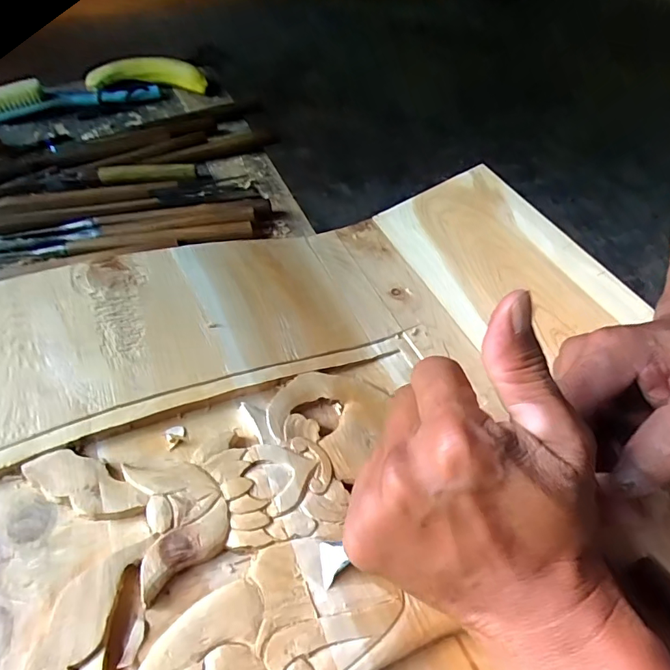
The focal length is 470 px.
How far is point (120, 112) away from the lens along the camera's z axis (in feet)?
2.058

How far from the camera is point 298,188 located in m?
1.348

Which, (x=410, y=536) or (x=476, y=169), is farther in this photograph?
(x=476, y=169)

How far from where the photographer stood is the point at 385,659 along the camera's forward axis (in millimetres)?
206

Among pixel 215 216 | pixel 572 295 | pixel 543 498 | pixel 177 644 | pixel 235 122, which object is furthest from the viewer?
pixel 235 122

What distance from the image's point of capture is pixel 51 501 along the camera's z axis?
0.232 m

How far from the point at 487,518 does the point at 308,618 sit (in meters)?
0.095

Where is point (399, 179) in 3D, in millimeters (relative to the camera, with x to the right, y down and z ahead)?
(190, -460, 1403)

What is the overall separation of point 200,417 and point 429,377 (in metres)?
0.142

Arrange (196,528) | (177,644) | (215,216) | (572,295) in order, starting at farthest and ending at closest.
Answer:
(215,216), (572,295), (196,528), (177,644)

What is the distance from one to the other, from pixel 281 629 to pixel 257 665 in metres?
0.016

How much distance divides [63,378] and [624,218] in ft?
4.763

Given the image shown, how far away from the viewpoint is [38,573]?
213mm

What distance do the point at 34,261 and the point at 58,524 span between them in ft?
0.966

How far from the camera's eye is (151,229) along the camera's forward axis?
45.0 cm

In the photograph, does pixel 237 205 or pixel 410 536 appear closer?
pixel 410 536

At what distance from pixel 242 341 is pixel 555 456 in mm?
203

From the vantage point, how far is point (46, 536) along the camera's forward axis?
0.223m

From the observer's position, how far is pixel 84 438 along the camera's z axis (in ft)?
0.824

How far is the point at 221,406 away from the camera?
0.932 ft

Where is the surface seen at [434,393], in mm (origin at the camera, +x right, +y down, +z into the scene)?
(42, 24, 197)

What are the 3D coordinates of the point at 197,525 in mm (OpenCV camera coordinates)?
(-66, 92, 228)

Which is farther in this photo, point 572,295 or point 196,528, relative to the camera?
point 572,295
